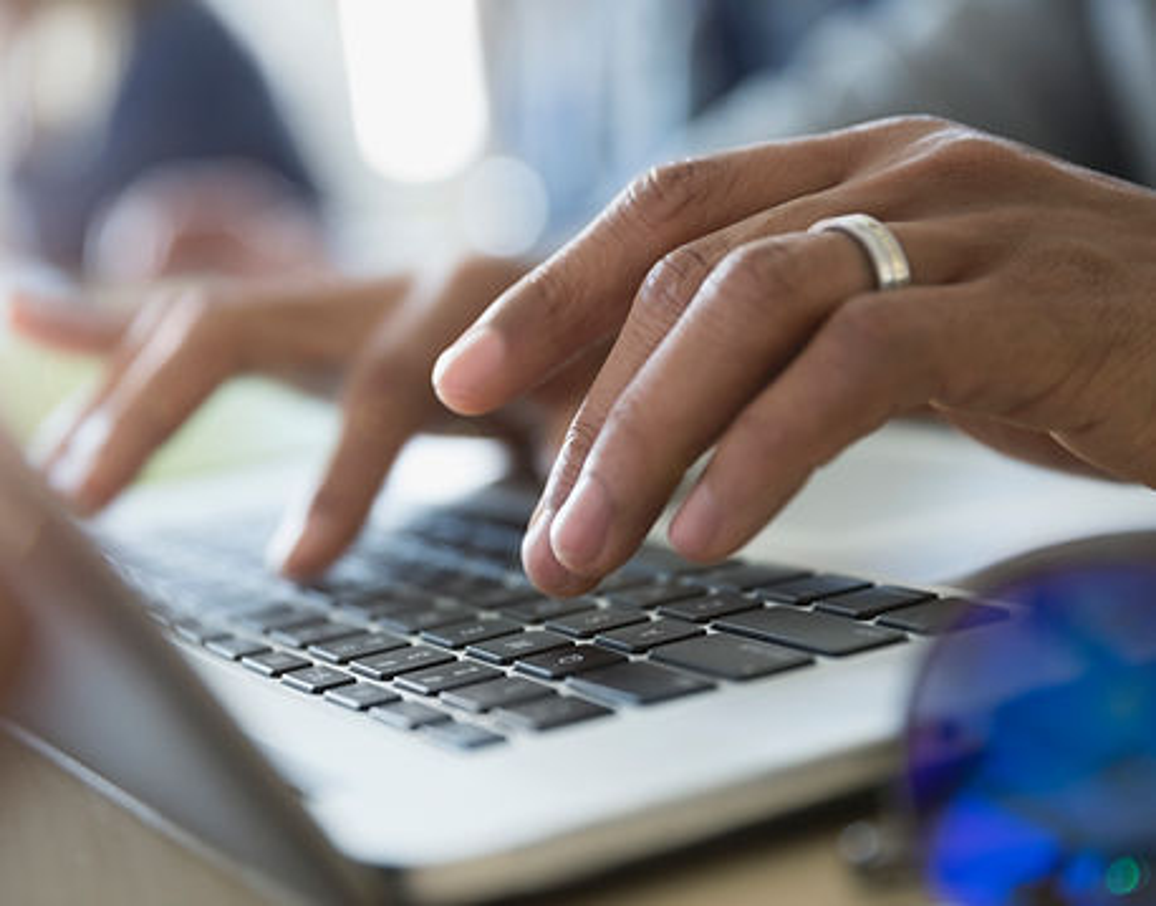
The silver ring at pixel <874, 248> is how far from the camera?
roughly 0.424 metres
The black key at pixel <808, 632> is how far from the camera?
roughly 0.434 metres
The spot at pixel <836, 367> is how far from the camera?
roughly 0.398 metres
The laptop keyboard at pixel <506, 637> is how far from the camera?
roughly 0.462 metres
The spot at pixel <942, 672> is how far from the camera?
roughly 0.353 metres
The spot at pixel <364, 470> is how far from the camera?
roughly 0.611 metres
